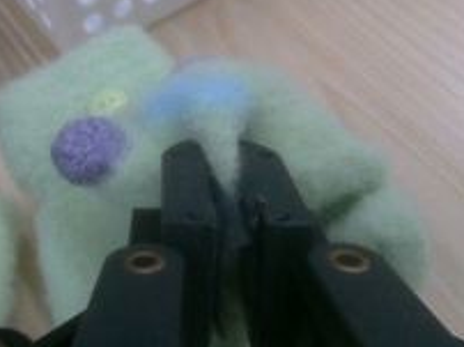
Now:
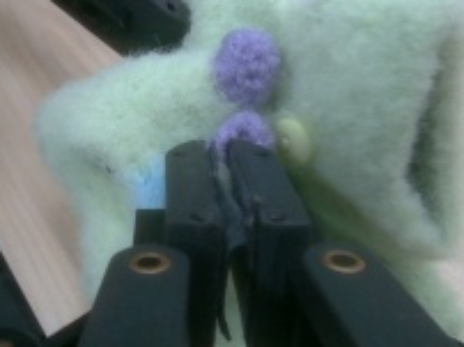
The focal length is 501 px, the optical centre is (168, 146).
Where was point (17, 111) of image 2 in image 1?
out of view
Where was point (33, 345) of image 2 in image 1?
on the gripper
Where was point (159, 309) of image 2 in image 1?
on the gripper
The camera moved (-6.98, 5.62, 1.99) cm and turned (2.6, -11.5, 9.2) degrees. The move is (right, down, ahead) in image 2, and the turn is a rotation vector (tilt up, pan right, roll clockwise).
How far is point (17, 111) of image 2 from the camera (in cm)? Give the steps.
Same point in image 1: out of view, so can't triangulate
Depth ≈ 21.5 cm
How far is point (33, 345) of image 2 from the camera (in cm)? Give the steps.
Same point in image 1: it moves with the camera, so can't triangulate
Depth ≈ 5.7 cm
